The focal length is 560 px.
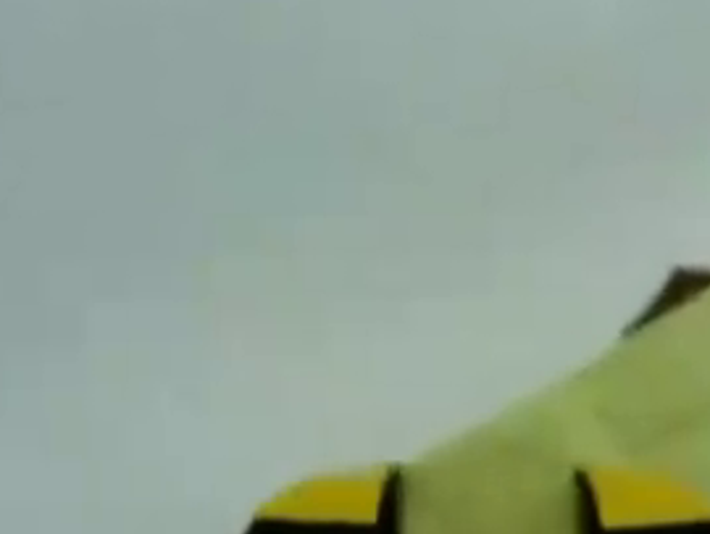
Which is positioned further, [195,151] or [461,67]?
[461,67]

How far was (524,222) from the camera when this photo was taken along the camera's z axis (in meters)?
0.17

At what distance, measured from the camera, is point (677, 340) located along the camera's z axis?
141 millimetres

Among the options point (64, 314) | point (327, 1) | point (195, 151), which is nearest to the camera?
point (64, 314)

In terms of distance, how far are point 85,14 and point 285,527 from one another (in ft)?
0.81

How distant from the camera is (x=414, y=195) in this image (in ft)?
0.58

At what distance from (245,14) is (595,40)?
162 millimetres

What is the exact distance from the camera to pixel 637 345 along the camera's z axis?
14.2 centimetres

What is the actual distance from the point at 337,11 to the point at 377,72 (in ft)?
0.15

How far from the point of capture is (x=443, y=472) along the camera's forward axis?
12.9cm

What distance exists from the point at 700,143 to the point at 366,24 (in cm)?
15.2

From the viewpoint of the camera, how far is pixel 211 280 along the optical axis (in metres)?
0.16

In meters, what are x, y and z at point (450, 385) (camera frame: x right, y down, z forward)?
(0.025, 0.031, 0.145)

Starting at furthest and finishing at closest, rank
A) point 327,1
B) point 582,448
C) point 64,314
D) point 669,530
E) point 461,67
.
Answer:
point 327,1
point 461,67
point 64,314
point 582,448
point 669,530

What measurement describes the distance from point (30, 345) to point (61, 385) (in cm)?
1.8

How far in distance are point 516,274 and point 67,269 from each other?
140mm

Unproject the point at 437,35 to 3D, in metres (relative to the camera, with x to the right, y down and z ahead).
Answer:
(0.033, -0.099, 0.224)

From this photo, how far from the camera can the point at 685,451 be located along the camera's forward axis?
123 millimetres

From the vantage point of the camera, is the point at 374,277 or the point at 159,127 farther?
the point at 159,127

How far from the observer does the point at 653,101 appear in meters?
0.21

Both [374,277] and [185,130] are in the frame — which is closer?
[374,277]

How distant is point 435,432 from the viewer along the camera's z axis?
0.453ft

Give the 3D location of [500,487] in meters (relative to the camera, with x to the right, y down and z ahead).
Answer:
(0.033, 0.054, 0.125)
